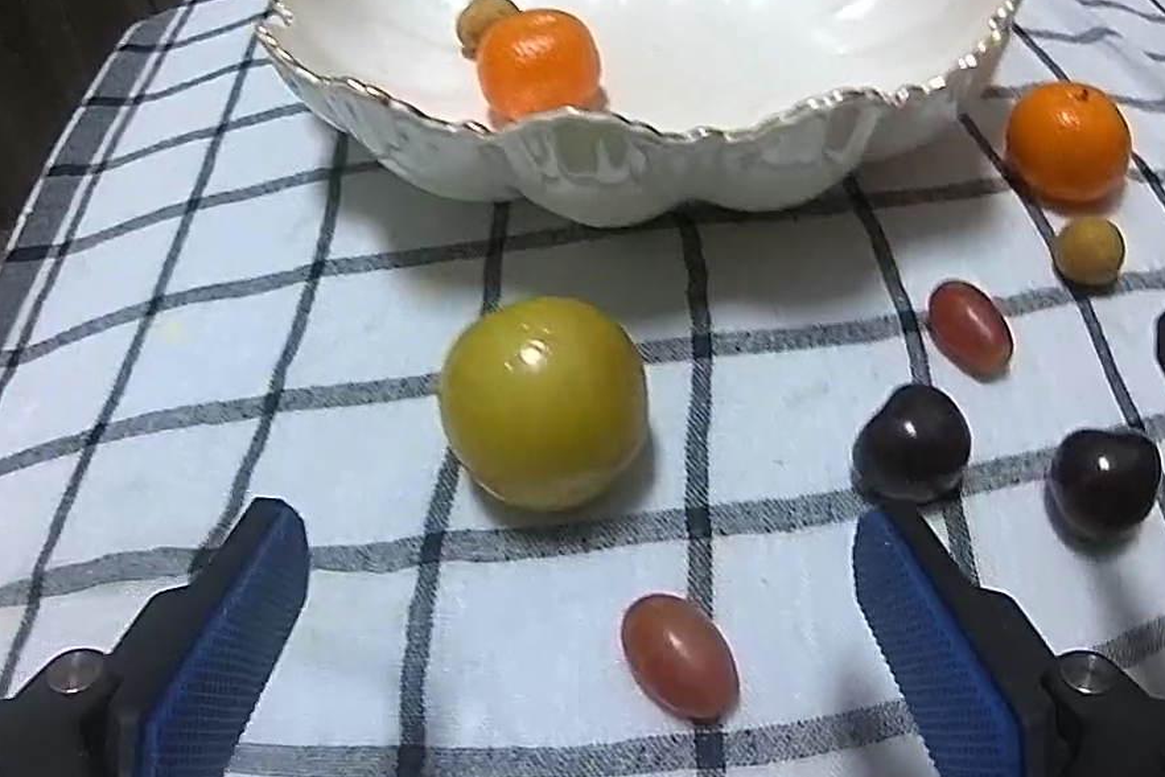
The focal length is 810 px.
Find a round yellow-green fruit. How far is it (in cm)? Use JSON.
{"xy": [540, 391], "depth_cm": 16.4}
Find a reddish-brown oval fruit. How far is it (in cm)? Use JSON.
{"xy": [680, 660], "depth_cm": 14.6}
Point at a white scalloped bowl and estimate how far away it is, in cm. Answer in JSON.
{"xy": [790, 15], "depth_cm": 33.3}
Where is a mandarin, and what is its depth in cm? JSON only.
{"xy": [1069, 140], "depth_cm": 22.5}
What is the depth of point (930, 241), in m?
0.239
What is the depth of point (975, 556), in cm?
16.5
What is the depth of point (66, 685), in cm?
6.5
